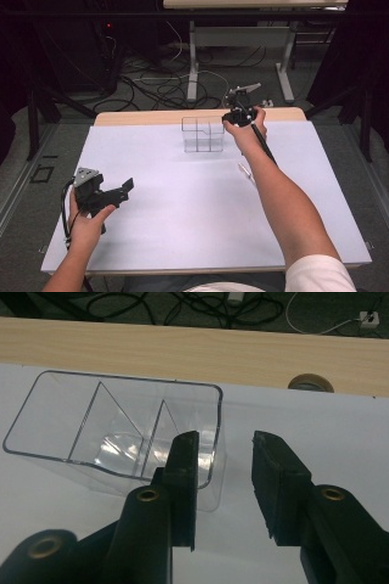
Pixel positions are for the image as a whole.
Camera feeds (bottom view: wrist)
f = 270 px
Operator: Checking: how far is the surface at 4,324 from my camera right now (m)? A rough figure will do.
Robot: Roughly 0.42 m.
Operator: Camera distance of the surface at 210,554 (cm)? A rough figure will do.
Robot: Roughly 21 cm.
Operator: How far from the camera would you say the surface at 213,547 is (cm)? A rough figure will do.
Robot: Roughly 22 cm.
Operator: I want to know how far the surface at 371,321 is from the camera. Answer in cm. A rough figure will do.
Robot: Roughly 101 cm.
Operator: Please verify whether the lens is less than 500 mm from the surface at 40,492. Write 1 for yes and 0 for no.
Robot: 1
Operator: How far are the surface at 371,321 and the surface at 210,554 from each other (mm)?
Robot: Roughly 1188 mm.
